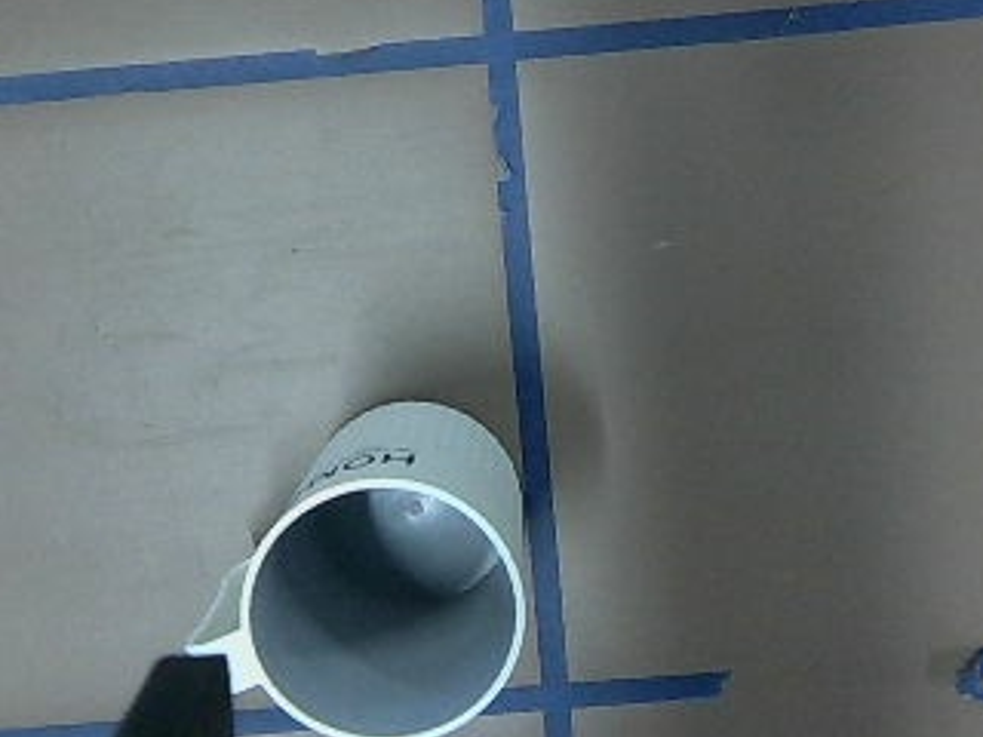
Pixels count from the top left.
- fingertip approach distance the cup: 12.8 in
- the cup left-right offset from the jaws: 3.0 in to the left
